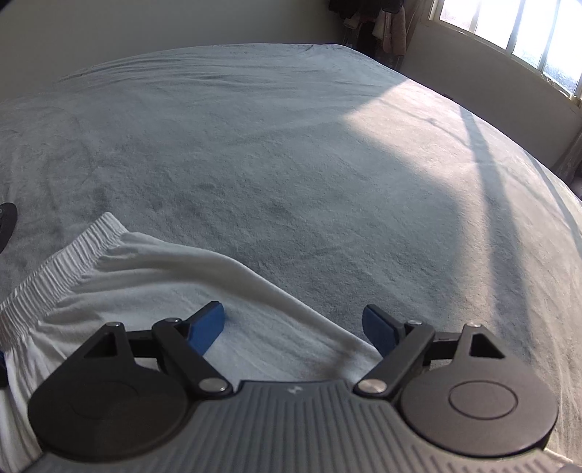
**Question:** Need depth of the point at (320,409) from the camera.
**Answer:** 4.8 centimeters

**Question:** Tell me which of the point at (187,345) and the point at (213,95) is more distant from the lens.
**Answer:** the point at (213,95)

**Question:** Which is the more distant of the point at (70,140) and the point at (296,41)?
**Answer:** the point at (296,41)

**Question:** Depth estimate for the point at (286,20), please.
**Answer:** 147.8 centimeters

